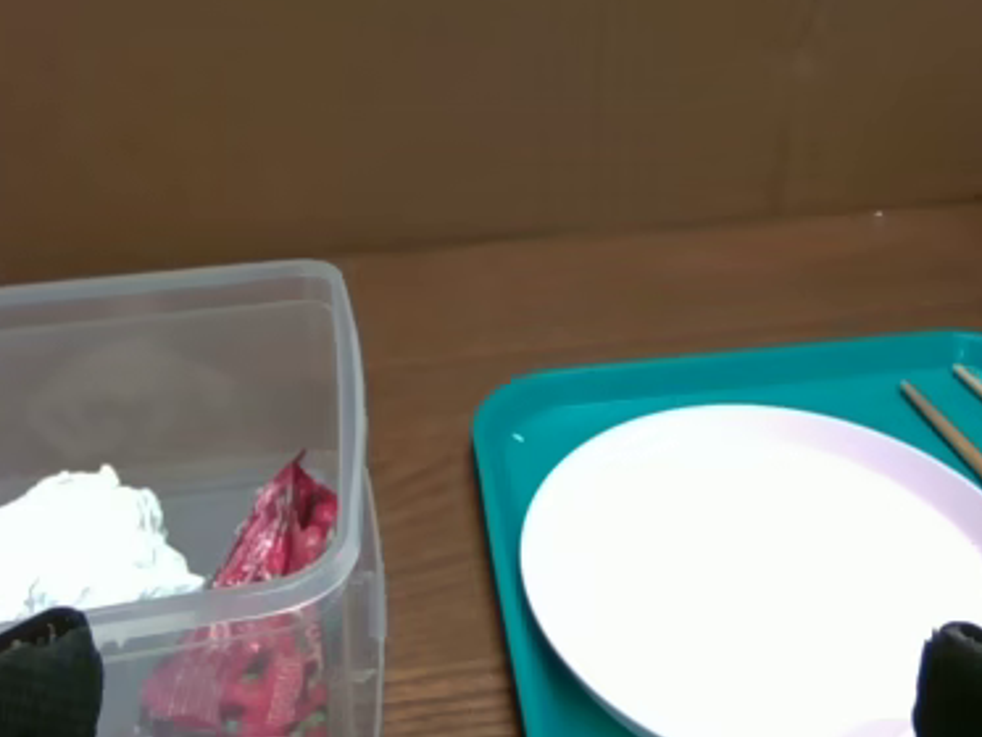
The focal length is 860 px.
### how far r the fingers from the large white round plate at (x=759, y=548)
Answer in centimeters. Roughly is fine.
26 centimetres.

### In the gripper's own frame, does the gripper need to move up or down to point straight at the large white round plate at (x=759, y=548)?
Down.

